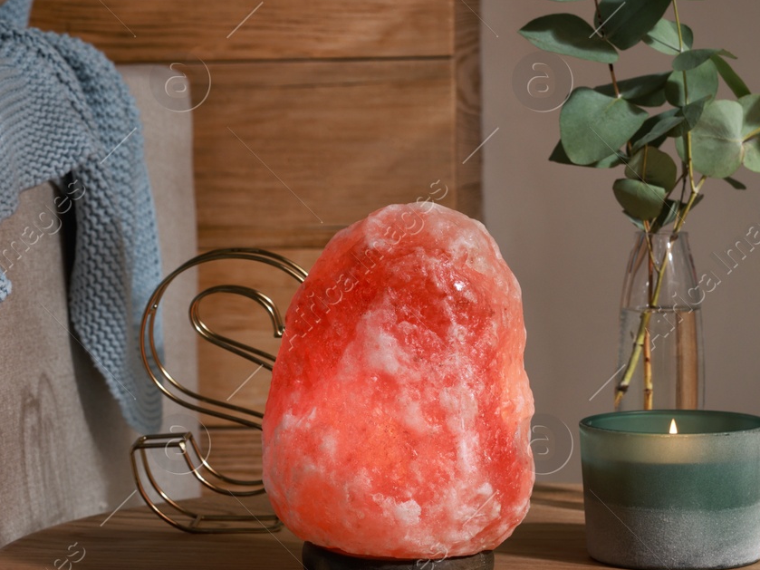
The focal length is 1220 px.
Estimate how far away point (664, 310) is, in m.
0.83
